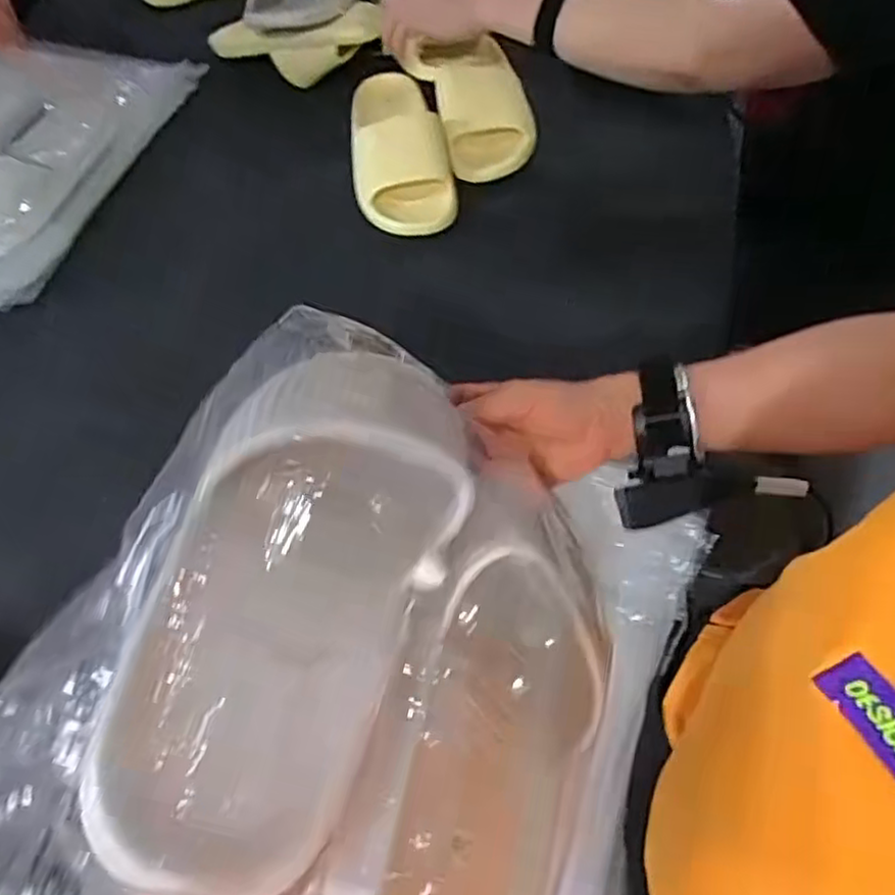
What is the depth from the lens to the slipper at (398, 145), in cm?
79.6
